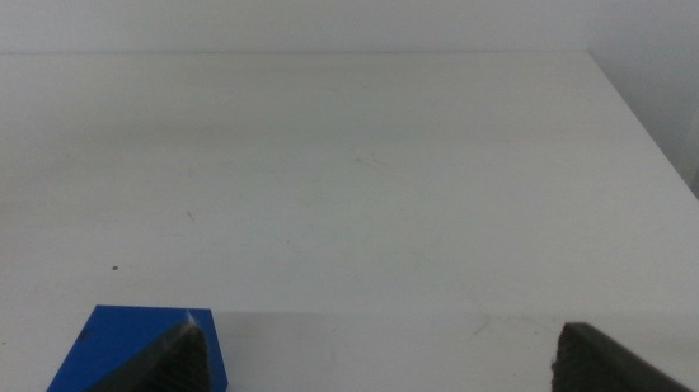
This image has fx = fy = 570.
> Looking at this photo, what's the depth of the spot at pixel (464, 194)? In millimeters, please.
406 millimeters from the camera.
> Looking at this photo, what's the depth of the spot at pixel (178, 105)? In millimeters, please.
528 millimeters from the camera.
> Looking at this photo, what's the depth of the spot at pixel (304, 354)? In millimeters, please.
293 millimeters from the camera.
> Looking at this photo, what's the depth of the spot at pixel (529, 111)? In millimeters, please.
512 millimeters from the camera.
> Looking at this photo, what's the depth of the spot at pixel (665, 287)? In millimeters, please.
326 millimeters from the camera.
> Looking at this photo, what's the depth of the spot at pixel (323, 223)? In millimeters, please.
382 millimeters from the camera.
